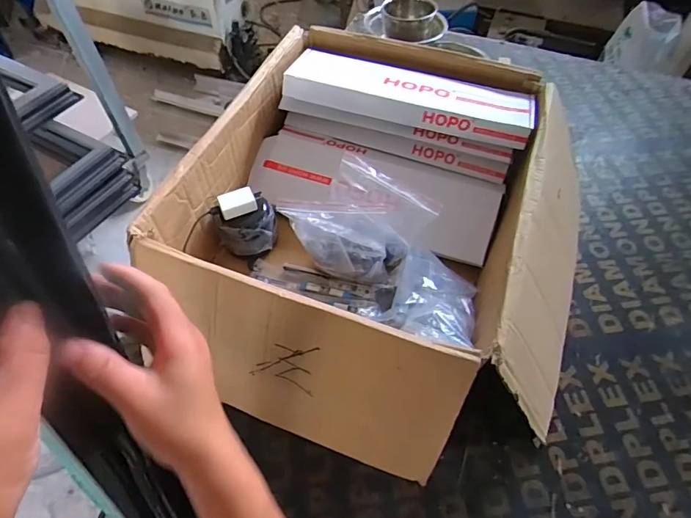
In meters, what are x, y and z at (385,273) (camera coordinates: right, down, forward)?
(0.063, 0.023, 0.686)

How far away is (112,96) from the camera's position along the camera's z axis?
1.590 meters

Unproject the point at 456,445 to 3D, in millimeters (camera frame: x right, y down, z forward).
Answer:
(148, 248, 575)

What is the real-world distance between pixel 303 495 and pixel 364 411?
0.473ft

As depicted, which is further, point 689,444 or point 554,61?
point 554,61

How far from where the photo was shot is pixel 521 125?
66.1cm

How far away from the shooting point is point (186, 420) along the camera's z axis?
277mm

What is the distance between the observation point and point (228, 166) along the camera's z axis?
703 mm

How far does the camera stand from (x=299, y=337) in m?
0.490

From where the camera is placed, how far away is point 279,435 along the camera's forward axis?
0.583m

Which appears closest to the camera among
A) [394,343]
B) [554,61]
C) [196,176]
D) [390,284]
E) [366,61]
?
[394,343]

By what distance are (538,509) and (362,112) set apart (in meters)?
0.633

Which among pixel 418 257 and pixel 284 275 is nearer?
pixel 418 257

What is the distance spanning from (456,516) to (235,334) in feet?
1.149

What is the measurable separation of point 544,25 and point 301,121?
7.269 feet

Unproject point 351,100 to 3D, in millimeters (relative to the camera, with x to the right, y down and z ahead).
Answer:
(9, -270, 739)

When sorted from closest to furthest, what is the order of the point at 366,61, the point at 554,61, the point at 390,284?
the point at 390,284 < the point at 366,61 < the point at 554,61

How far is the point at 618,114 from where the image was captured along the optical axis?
1013mm

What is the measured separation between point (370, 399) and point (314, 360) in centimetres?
7.8

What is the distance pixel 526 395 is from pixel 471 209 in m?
0.337

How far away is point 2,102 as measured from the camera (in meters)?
0.178

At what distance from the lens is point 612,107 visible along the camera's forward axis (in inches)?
40.47
